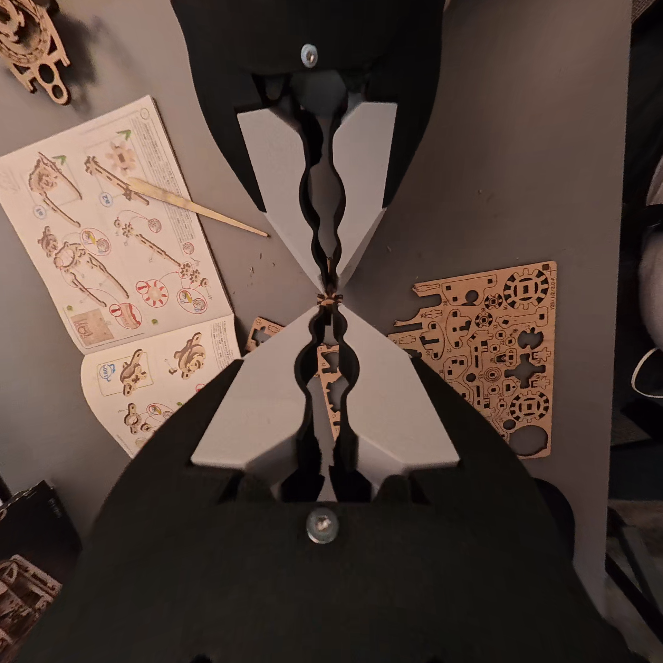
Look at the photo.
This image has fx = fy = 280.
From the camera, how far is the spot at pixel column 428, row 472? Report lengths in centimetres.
6.2cm.
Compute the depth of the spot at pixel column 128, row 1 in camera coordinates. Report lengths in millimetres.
About 173mm.
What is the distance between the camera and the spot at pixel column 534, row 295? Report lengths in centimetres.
Maybe 20.3cm.
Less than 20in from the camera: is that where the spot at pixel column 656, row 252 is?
Yes.
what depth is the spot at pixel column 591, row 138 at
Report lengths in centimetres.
Depth: 17.7cm.
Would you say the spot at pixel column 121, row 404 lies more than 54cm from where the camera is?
No.
